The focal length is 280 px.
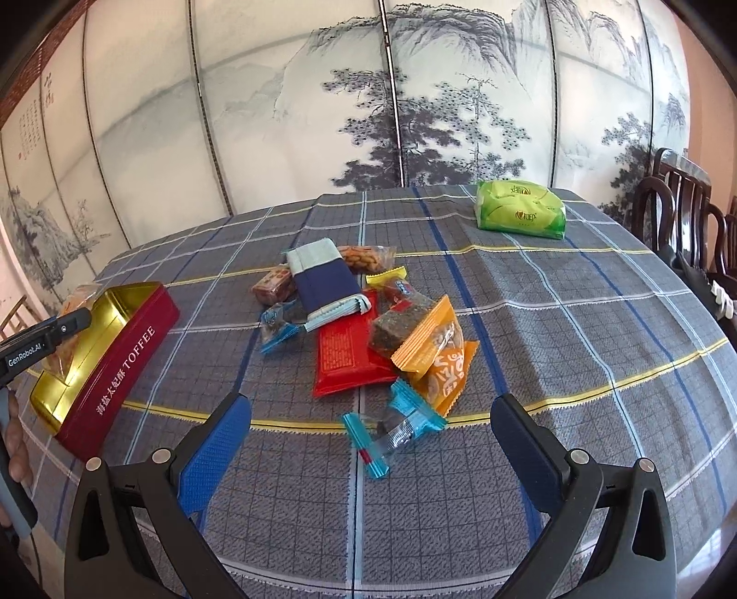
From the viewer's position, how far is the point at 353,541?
12.2 cm

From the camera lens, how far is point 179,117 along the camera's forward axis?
51.6 centimetres

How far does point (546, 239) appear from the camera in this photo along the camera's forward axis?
345 mm

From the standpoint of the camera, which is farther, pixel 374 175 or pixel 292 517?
pixel 374 175

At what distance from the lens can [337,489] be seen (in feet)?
0.486

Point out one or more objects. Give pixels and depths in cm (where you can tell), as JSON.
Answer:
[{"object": "blue-ended candy wrapper", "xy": [392, 429], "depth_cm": 15.4}, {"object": "painted folding screen", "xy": [369, 92], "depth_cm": 52.8}, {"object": "green bag", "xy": [521, 210], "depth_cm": 33.6}, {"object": "plaid tablecloth", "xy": [576, 323], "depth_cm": 22.3}, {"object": "tin", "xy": [115, 355]}, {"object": "orange packet", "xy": [442, 358], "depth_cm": 17.7}]

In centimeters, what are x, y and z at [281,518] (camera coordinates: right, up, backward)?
(-5.4, -12.6, -13.3)

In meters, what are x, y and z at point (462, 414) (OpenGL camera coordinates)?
(0.063, -0.070, -0.178)

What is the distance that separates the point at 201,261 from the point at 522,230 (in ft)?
1.681

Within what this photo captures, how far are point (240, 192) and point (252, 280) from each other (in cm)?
50.9

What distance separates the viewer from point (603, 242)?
1.088 ft

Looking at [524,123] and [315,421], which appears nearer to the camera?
[315,421]

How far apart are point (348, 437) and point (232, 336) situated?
6.52 inches

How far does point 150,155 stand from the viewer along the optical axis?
22.42 inches

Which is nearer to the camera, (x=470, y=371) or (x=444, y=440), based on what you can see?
(x=444, y=440)

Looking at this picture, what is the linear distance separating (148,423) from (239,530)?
0.464 ft

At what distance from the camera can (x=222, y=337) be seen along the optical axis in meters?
0.266

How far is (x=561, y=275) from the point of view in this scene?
0.907ft
